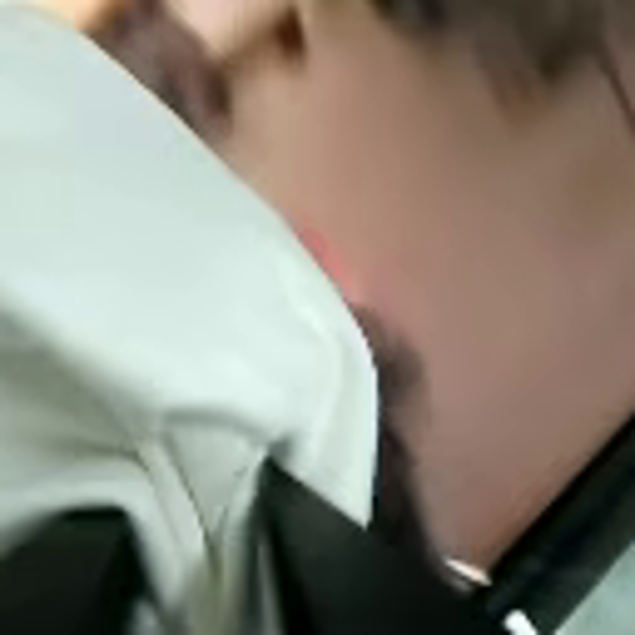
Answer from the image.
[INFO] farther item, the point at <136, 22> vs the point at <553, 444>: The point at <553, 444>
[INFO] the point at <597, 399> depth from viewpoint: 52.8 centimetres
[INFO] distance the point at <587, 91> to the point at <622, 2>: 4.7 centimetres
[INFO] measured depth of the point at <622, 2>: 54.0 centimetres
